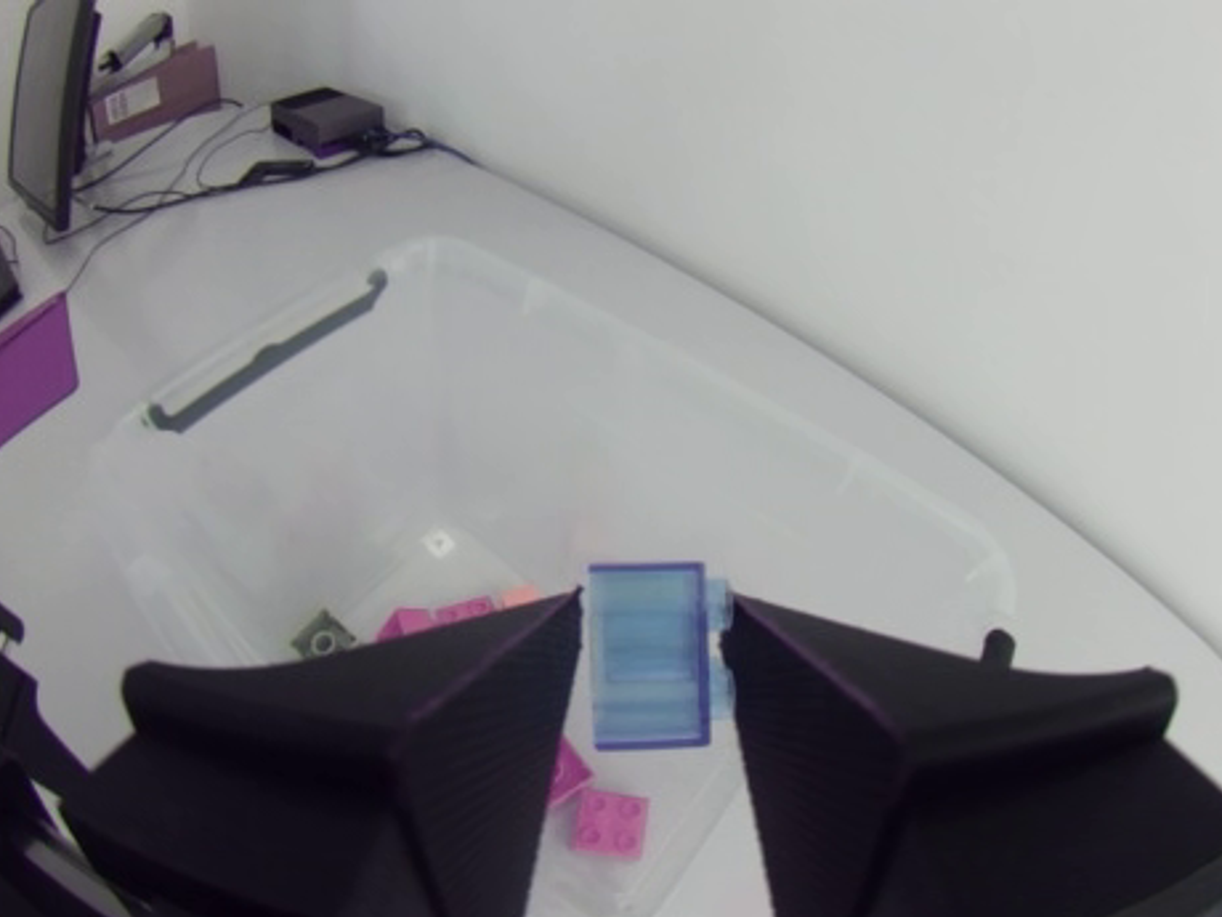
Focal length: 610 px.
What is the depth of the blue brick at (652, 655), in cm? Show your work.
True size ≈ 2.0 cm
Edges: (592, 657), (706, 654)
Size in the image = √((706 - 592)² + (657 - 654)²) = 114 px
Depth = focal length × true size / size in the image = 610 × 2.0 / 114 = 10.7 cm
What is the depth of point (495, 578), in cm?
34.1
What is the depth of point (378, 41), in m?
0.742
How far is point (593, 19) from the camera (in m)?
0.516
